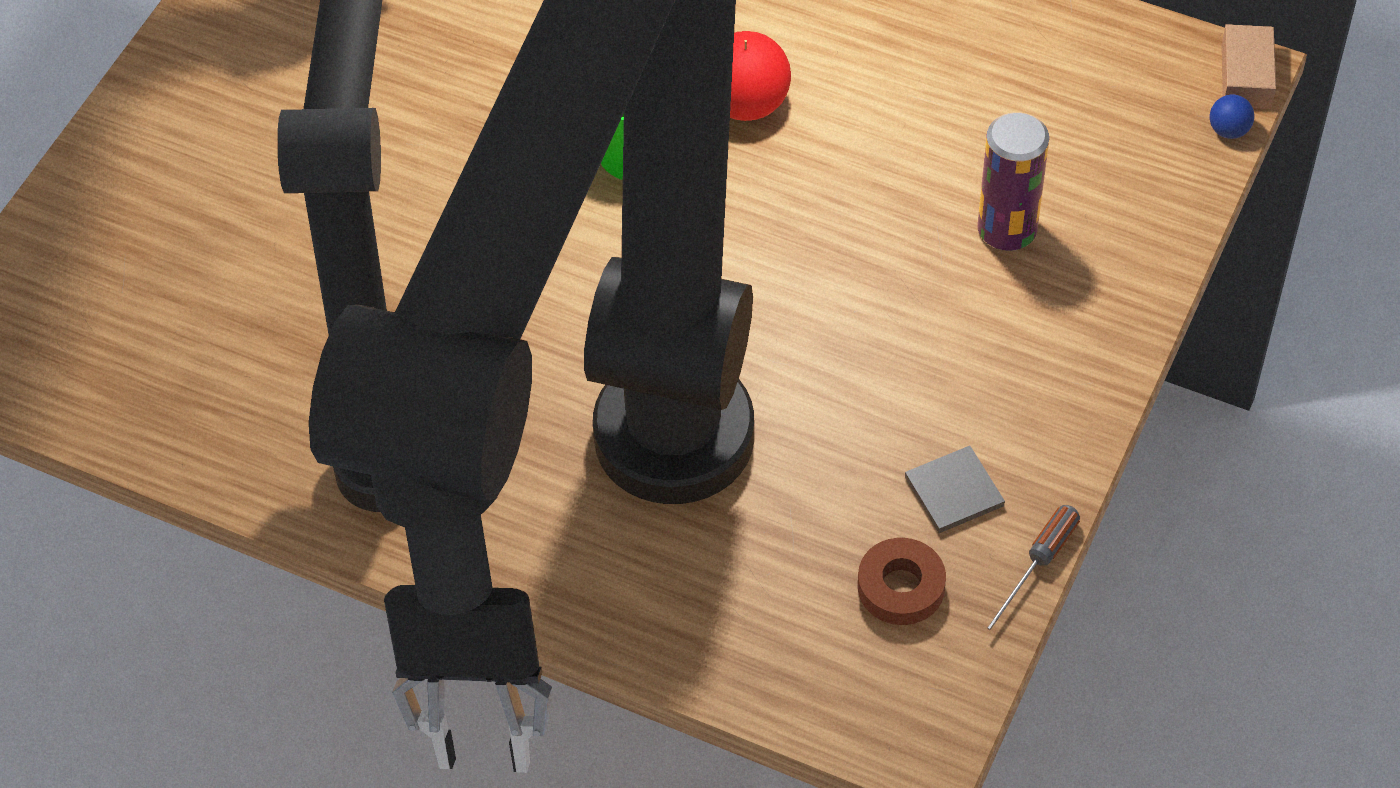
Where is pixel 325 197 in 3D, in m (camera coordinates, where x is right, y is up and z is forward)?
(-0.276, 0.145, 2.074)

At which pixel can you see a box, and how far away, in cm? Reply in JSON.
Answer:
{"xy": [1249, 64], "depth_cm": 255.7}

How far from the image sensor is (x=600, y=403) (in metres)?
2.356

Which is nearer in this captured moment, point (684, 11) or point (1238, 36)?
point (684, 11)

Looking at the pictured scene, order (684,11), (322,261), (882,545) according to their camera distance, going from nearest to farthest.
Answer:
(684,11)
(322,261)
(882,545)

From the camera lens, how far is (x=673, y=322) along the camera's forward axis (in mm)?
2186

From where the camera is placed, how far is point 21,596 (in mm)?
3232

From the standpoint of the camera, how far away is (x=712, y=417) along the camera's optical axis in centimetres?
231.1

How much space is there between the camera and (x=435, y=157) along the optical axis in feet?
8.375

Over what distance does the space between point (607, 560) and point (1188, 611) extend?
1088 mm

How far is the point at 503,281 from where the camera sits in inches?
69.17

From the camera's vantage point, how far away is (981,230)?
2476 millimetres

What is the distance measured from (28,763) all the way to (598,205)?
105.3 centimetres

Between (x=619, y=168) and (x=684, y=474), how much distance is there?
13.55 inches

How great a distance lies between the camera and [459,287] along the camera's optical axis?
5.737ft

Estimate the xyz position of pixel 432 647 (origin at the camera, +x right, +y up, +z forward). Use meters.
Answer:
(-0.176, -0.167, 1.852)

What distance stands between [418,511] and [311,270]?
76.5cm

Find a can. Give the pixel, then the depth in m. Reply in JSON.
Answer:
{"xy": [1012, 181], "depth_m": 2.395}

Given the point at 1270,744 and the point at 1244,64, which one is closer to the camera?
the point at 1244,64
